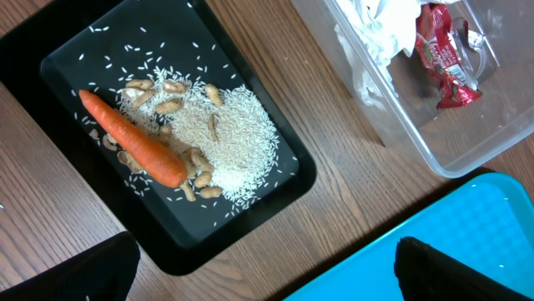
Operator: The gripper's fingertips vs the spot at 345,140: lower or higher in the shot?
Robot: In the shot, the gripper's fingertips appear lower than the spot at 345,140.
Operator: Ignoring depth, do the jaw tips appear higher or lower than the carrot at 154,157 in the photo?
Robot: The jaw tips are lower in the photo.
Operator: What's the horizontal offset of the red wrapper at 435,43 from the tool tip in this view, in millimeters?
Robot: About 158 millimeters to the right, I think.
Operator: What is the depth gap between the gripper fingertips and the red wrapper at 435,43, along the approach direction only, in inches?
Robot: Looks like 8.0 inches.
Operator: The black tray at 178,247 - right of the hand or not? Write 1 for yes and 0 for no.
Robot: 0
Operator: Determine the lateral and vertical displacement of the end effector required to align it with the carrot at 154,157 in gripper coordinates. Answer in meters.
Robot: The in-plane displacement from the gripper axis to the carrot at 154,157 amounts to 0.110 meters to the left and 0.049 meters down.
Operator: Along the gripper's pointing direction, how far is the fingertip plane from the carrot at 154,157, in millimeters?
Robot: About 162 millimeters, forward only.
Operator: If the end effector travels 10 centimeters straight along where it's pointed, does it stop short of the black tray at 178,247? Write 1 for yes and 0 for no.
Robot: 1
